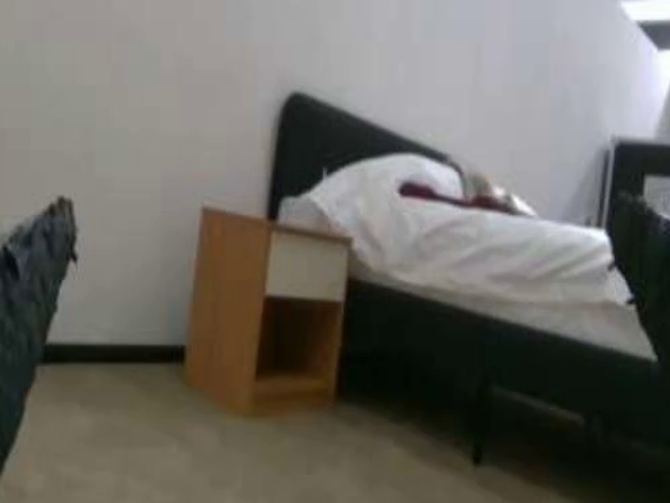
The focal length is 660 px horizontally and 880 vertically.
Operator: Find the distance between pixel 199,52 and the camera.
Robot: about 7.4 feet
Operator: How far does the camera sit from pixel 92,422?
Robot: about 5.2 feet
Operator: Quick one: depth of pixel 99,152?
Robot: about 6.7 feet
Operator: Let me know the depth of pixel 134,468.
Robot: about 4.6 feet
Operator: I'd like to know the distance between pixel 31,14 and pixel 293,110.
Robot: about 3.4 feet
